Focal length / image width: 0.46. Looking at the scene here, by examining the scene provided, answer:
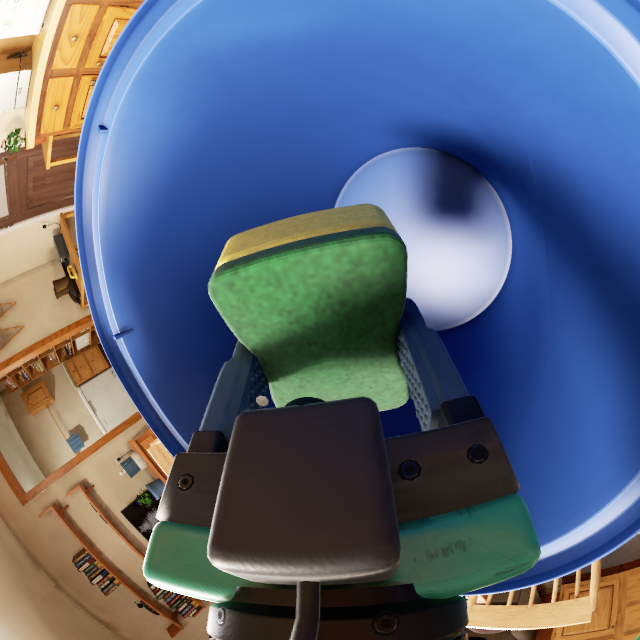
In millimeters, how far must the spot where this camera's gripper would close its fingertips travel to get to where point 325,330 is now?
26

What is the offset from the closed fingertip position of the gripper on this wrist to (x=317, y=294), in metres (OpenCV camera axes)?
(-0.005, -0.011, -0.037)

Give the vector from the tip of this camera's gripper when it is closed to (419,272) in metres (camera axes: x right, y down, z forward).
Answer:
(0.103, -0.054, 0.171)

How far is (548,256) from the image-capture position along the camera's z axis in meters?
0.134

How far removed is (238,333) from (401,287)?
0.188 ft

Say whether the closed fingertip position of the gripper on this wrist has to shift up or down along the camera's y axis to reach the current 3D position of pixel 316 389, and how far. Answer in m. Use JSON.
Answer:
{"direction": "down", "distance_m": 0.027}

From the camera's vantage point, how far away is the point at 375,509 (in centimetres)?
3.0

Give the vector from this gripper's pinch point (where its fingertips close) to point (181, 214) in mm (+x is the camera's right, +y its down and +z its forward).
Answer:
(-98, -75, 47)

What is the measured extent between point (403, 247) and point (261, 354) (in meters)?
0.063

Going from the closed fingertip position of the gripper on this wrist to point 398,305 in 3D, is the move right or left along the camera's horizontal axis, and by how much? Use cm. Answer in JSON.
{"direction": "right", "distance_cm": 2.2}

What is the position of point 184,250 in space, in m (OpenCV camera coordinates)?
(-0.099, -0.051, 0.194)

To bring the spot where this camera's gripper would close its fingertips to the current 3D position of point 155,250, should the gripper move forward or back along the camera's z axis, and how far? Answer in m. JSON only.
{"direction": "forward", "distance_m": 0.046}

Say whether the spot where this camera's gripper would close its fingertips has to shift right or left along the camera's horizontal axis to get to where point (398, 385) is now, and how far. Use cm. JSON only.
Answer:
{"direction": "right", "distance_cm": 3.1}

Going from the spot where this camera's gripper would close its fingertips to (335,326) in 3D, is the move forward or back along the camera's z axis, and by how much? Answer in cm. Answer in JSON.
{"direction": "back", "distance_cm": 2.7}

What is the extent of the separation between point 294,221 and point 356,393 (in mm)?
78

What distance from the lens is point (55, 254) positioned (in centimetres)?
212.3

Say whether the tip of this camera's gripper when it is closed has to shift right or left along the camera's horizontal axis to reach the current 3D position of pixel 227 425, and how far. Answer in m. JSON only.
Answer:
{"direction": "left", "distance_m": 0.031}

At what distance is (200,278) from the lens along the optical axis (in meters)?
0.214

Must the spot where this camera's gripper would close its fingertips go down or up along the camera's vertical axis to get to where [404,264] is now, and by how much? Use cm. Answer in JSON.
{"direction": "up", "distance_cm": 2.0}

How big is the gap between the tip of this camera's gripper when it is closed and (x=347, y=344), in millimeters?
23
